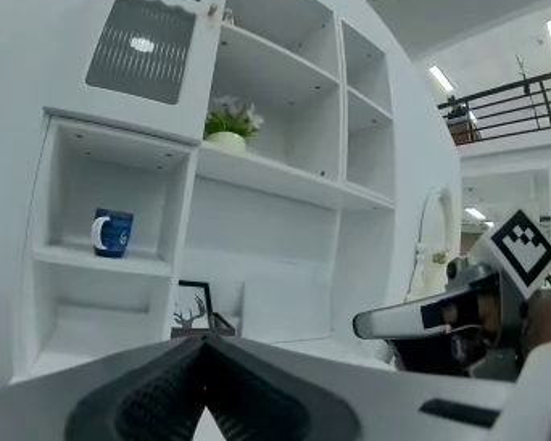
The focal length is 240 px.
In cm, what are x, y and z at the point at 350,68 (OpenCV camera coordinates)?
(35.1, -63.4, 96.9)

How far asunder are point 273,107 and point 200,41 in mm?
421

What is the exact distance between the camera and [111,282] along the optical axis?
531 mm

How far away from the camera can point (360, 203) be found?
837 millimetres

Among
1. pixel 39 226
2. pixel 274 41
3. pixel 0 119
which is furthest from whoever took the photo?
pixel 274 41

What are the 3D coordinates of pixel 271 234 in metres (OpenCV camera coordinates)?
(-0.013, 0.047, 0.849)

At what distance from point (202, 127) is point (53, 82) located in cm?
29.0

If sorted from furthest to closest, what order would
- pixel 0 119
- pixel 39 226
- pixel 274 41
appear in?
pixel 274 41 → pixel 0 119 → pixel 39 226

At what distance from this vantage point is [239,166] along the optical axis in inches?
22.32

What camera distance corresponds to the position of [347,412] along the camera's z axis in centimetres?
5.5

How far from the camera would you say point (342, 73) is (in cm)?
71.4

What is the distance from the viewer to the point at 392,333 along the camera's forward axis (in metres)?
0.209

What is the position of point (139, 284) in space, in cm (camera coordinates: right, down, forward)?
(-35.8, 18.0, 57.5)

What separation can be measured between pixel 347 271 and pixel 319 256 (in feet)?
0.395

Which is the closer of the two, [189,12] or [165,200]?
[189,12]

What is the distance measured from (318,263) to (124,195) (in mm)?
741

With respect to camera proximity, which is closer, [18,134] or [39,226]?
[39,226]

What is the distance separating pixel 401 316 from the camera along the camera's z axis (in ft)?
0.682

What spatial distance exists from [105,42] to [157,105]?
6.76 inches

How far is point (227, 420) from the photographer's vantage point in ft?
0.279

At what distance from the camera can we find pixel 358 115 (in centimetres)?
85.4

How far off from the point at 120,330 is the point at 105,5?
79.8 cm
